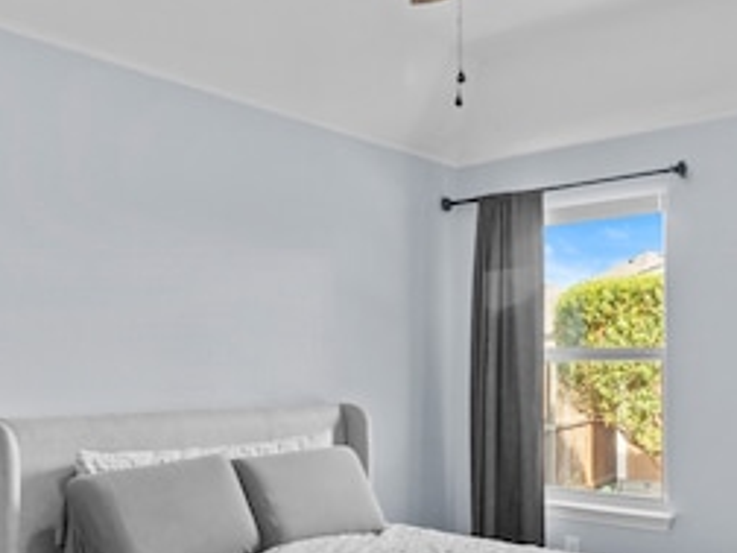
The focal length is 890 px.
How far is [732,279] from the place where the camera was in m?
4.01

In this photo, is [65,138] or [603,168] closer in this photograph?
[65,138]

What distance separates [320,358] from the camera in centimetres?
426

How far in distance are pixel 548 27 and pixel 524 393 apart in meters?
1.77

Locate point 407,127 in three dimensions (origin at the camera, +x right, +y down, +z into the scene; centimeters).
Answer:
(20, -75, 464)

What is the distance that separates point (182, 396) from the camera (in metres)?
3.60

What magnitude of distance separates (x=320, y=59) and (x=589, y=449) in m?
2.39

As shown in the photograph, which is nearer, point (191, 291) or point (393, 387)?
point (191, 291)

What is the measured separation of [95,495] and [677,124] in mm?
3056

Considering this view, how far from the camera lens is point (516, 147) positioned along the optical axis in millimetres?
4767

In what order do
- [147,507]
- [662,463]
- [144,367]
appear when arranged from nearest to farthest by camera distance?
[147,507] → [144,367] → [662,463]

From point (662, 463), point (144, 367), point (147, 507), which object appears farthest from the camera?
point (662, 463)

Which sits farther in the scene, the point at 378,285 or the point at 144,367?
the point at 378,285

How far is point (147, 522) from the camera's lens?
283cm

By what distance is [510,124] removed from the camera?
4619 mm

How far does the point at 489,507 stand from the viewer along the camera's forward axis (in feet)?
14.9

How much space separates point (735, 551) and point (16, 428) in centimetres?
306

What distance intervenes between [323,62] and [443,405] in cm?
198

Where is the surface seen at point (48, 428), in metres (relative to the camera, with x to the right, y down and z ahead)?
(-1.10, 0.53, 3.02)

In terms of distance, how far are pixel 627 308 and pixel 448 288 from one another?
39.2 inches

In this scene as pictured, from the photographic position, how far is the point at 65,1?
3.18 m

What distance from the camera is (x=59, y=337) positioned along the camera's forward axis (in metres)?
3.21

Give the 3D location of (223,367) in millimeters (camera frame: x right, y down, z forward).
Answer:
(-620, 397, 3786)
